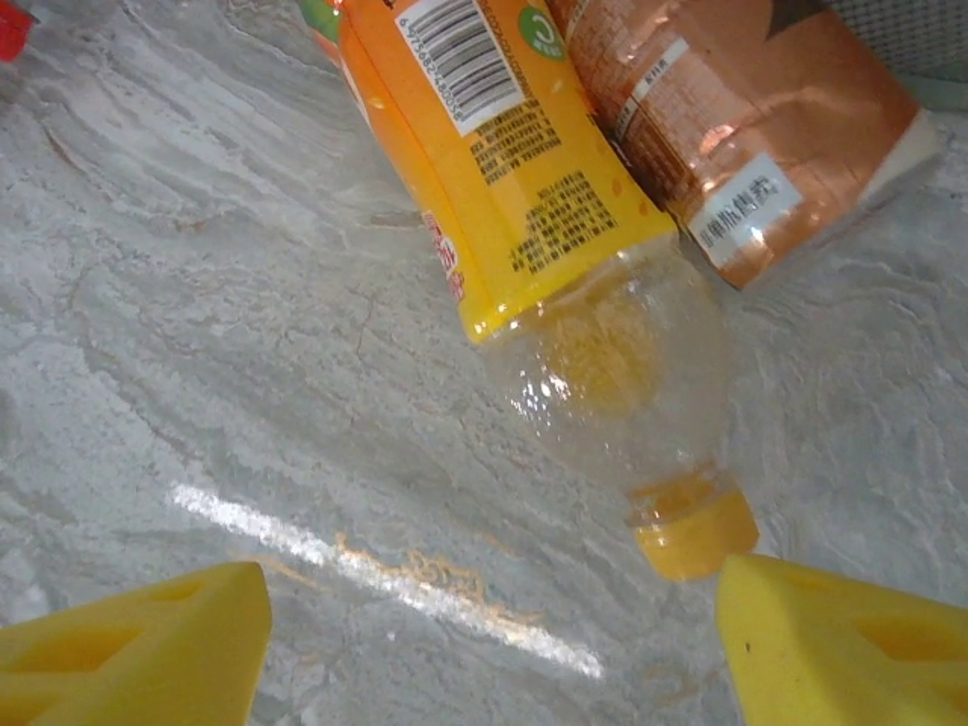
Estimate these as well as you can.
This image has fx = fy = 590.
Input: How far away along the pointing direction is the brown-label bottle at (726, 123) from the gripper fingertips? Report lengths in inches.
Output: 3.0 in
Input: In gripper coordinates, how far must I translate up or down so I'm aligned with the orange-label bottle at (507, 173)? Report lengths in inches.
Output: 2.1 in up
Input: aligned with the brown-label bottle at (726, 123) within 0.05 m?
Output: no
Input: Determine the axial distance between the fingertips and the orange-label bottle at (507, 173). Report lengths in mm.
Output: 74 mm
